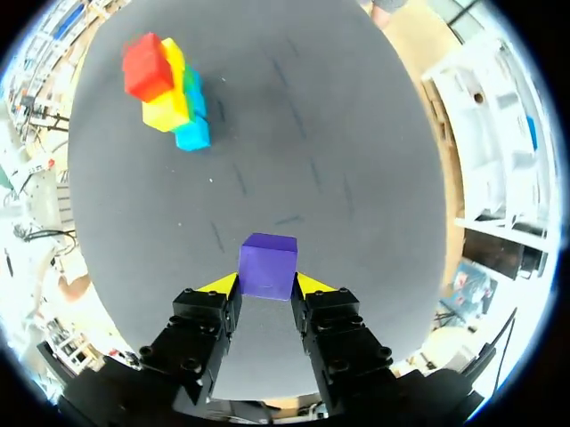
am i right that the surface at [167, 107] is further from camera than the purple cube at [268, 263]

Yes.

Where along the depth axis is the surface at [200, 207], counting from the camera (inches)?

It's roughly 8.4 in from the lens.

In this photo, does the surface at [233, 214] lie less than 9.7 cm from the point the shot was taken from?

No.

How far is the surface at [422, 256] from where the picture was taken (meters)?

Somewhere near 0.215 m.

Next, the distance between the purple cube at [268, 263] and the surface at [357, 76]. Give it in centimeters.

They're about 25.9 cm apart.

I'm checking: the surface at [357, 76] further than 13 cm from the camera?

Yes.

